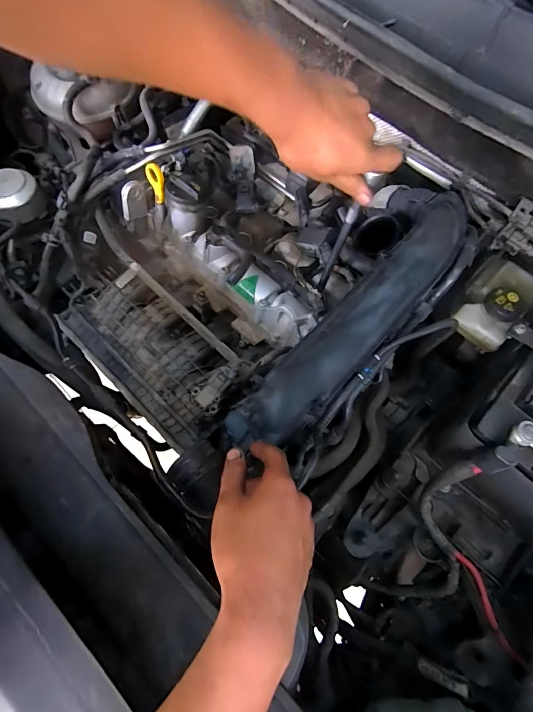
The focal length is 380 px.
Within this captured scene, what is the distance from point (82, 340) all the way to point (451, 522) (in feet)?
2.071

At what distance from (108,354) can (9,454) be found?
0.204m

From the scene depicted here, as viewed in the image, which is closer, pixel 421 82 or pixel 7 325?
pixel 421 82

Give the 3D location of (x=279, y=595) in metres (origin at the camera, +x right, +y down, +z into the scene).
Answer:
(0.009, 0.162, 0.258)

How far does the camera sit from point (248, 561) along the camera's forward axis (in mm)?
264

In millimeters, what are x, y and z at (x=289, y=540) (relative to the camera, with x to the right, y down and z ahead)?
(17, 136, 281)

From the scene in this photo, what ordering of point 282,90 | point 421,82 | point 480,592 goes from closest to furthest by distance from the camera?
point 282,90
point 421,82
point 480,592

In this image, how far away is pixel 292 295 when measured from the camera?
0.590 meters

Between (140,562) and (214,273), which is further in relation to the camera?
(214,273)

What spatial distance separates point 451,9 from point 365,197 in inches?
10.42

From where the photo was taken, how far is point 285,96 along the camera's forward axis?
0.306m

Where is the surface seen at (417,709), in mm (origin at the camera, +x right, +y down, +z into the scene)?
(187, 438, 471)

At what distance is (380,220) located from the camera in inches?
22.08

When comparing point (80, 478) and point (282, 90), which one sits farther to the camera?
point (80, 478)

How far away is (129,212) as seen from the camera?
2.000ft

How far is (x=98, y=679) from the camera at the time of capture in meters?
0.282

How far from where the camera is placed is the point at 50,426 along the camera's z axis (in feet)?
1.478

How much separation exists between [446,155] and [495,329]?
0.851 ft

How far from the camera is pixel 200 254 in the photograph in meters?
0.619

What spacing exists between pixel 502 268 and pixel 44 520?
2.314ft

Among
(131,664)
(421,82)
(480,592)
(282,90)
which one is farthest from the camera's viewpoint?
(480,592)

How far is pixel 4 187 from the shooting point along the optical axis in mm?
620

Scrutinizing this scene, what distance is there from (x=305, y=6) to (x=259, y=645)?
67.0 cm
